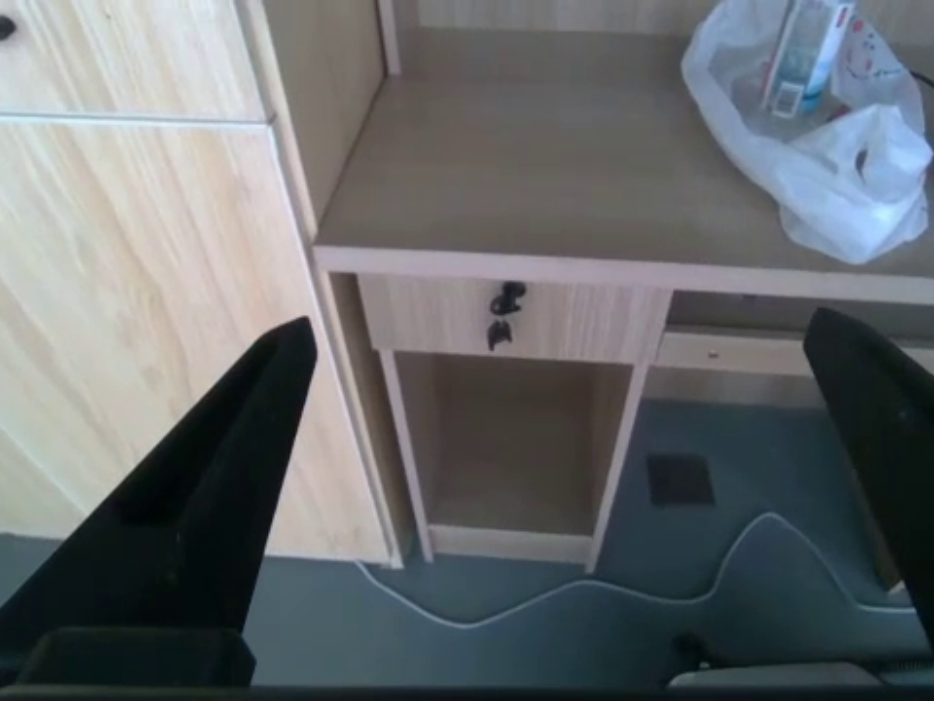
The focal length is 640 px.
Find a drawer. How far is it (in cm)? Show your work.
Location: (578, 322)
Edges: (367, 312), (662, 326)
Size in the image = √((662 - 367)² + (326 - 312)²) = 295 px
Actual size ≈ 28.6 cm
Depth = focal length × actual size / size in the image = 640 × 28.6 / 295 = 62.0 cm
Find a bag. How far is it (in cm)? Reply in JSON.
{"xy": [837, 168], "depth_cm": 51.0}
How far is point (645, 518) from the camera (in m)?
1.123
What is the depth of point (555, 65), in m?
0.770
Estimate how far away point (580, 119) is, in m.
0.692
